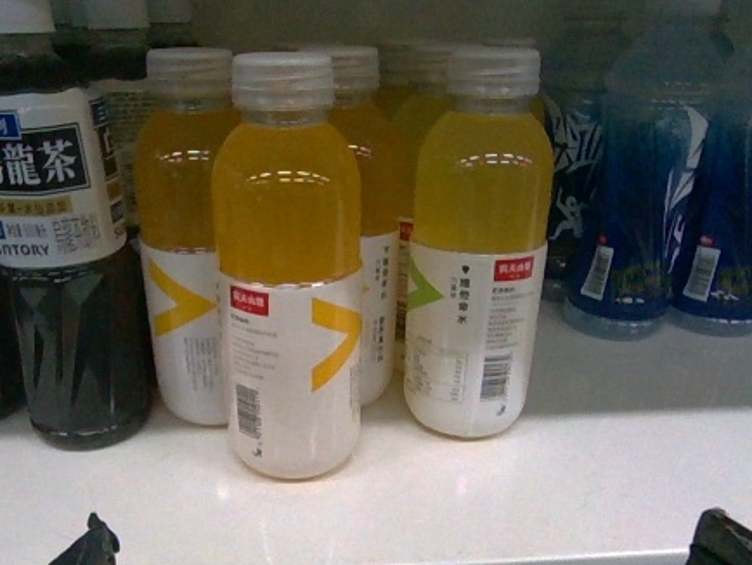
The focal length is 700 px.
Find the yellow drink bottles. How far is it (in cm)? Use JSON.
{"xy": [288, 269], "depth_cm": 28.0}
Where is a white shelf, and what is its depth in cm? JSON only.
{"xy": [460, 562], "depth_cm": 29.0}
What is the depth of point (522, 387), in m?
0.36
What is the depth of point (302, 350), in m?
0.29
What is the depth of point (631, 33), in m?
0.45
